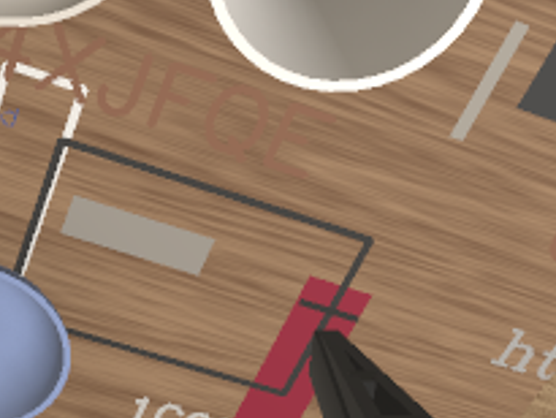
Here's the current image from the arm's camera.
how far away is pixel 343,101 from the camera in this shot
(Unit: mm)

about 305 millimetres

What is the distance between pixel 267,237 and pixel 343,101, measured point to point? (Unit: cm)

about 7.0 centimetres

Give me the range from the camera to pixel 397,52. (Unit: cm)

about 20.2 centimetres

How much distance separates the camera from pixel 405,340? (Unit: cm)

about 37.2 centimetres

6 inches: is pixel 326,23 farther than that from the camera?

yes

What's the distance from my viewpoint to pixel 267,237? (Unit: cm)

about 33.4 centimetres

